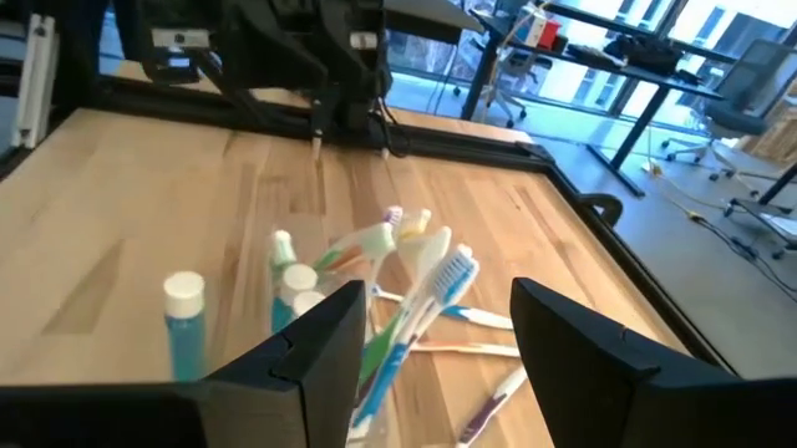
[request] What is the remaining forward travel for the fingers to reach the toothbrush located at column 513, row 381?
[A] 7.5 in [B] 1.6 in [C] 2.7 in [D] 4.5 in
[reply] A
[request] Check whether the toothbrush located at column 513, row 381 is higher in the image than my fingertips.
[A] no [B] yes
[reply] A
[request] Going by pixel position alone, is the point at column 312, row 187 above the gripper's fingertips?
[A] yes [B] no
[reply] A
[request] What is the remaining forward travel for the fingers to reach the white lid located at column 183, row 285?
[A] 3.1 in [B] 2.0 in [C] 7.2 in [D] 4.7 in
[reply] D
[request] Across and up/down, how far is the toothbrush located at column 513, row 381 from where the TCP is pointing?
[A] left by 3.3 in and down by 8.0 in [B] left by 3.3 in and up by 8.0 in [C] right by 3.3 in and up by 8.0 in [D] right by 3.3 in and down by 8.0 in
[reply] D
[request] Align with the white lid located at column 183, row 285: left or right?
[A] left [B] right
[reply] A
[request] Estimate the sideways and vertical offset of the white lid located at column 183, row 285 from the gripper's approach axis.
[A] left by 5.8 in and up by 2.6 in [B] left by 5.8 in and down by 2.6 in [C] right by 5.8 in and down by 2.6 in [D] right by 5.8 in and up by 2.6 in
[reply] B
